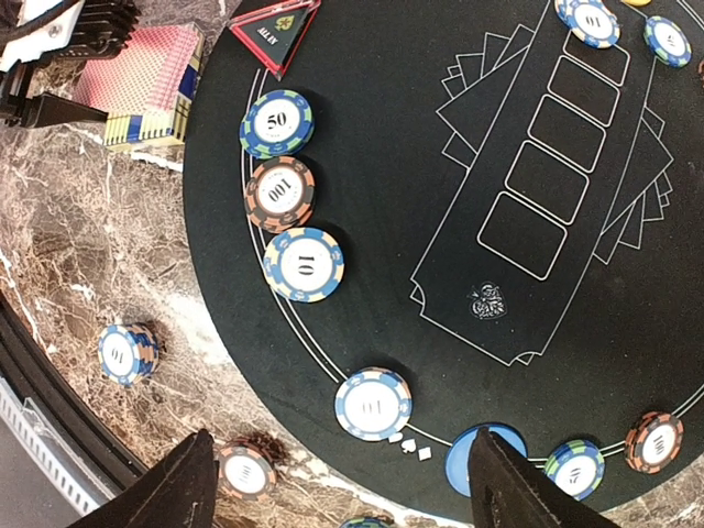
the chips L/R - left
